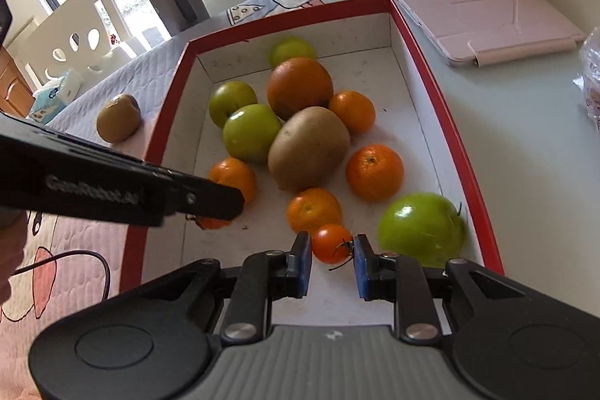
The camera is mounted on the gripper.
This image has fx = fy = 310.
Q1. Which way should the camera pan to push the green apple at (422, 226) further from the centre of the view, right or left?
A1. left

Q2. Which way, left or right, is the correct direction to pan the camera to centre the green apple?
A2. right

